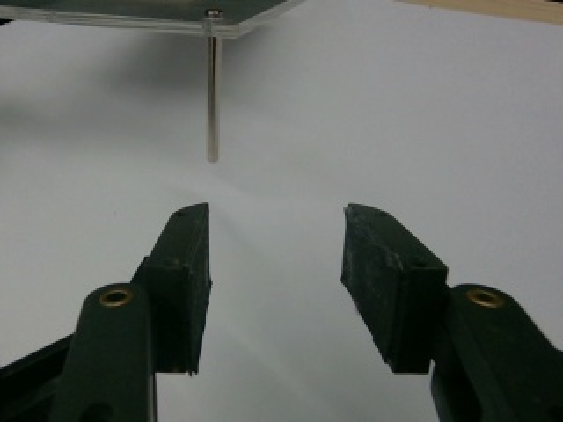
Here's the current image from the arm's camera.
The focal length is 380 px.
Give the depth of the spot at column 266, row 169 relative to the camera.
Around 225 mm

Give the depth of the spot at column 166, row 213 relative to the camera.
Around 206 mm

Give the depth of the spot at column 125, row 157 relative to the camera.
Around 241 mm

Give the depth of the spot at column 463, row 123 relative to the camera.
Around 241 mm

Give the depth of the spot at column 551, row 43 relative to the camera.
Around 294 mm

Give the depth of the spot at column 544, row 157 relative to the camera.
Around 218 mm

